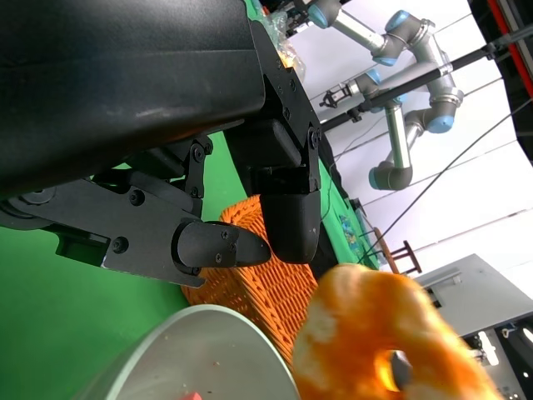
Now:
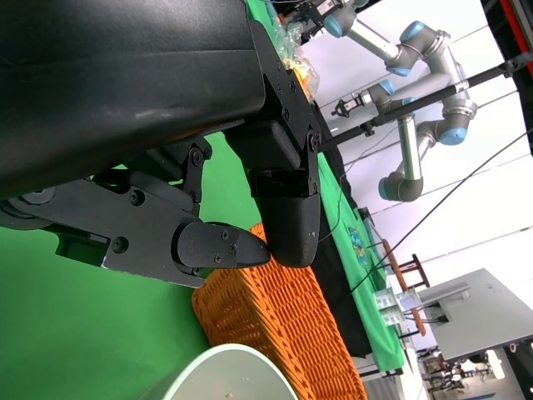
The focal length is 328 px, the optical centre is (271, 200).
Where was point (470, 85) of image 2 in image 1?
[454, 68]
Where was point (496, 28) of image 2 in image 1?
[480, 19]
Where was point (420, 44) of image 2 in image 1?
[405, 33]
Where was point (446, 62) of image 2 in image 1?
[432, 50]
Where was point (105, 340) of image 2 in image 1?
[88, 312]
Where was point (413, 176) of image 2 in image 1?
[402, 164]
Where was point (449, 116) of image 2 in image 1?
[436, 104]
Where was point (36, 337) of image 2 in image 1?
[14, 306]
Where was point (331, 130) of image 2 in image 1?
[321, 121]
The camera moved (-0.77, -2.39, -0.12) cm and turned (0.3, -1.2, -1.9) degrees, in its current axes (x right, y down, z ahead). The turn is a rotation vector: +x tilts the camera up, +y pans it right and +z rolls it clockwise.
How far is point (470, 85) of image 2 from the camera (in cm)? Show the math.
In image 1: (454, 68)
Lens distortion: small
Corrected for the turn = (454, 68) rotated by (-0.3, 1.2, 1.9) degrees = (467, 75)
Parallax in y = 75 − 85 = -10 px
Pixels from centre = 75 − 200 = -125 px
Depth = (focal length × move down − pixels from centre × move ahead) ÷ parallax = (328 × (-2.39) − (-125) × (-0.12)) ÷ (-10) = (-783.92 − 15) ÷ (-10) = -798.92 ÷ (-10) = 79.9 cm
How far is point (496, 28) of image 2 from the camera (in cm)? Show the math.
In image 1: (480, 19)
Lens distortion: small
Corrected for the turn = (480, 19) rotated by (-0.3, 1.2, 1.9) degrees = (495, 26)
Parallax in y = 26 − 28 = -2 px, too small to triangulate
Depth by eye ≈ 380.6 cm
